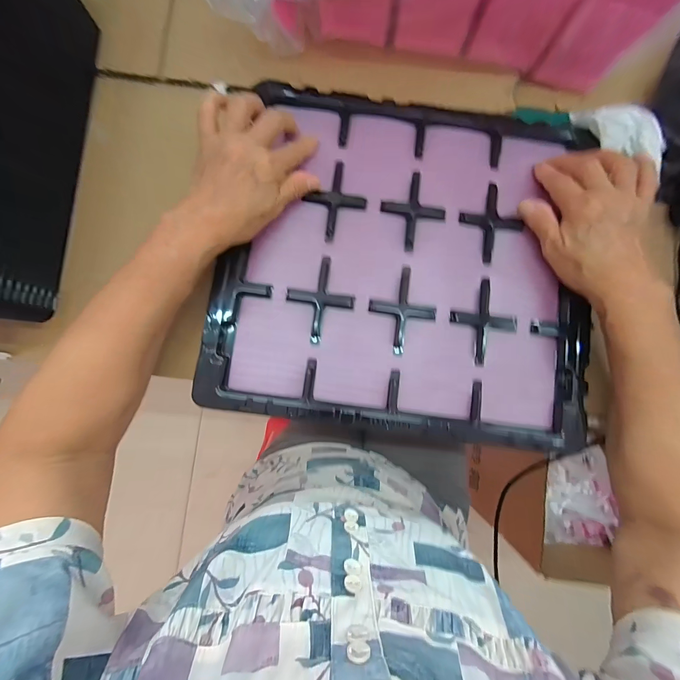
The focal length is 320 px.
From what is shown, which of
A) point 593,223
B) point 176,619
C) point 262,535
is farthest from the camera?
point 593,223

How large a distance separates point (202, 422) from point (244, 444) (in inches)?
6.30

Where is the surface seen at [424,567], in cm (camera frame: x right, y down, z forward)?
(6.5, 17.4, 24.4)

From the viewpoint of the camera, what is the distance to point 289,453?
1.529ft

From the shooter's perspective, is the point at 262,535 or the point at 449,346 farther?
the point at 449,346

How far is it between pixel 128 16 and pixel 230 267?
318 millimetres

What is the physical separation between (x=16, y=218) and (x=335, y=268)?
28.4 cm

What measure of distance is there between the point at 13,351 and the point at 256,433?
2.775 feet

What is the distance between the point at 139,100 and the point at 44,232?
0.175 meters

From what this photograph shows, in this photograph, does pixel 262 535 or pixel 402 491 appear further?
pixel 402 491

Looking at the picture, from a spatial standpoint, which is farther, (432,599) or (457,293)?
(457,293)

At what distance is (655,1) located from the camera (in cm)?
27.3

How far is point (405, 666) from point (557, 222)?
359mm

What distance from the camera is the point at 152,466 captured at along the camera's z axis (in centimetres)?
93.6

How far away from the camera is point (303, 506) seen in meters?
0.281

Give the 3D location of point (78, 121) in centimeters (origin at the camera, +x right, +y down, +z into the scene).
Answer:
(-26.8, -22.4, 32.7)

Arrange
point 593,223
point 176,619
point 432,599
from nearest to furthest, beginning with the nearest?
point 176,619
point 432,599
point 593,223

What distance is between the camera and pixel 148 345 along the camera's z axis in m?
0.270

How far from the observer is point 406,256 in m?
0.326

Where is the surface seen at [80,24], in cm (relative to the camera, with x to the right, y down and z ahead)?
(-26.2, -31.8, 32.2)

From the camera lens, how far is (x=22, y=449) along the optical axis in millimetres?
228

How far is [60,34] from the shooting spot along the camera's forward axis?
0.300 m

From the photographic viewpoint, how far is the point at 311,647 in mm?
178
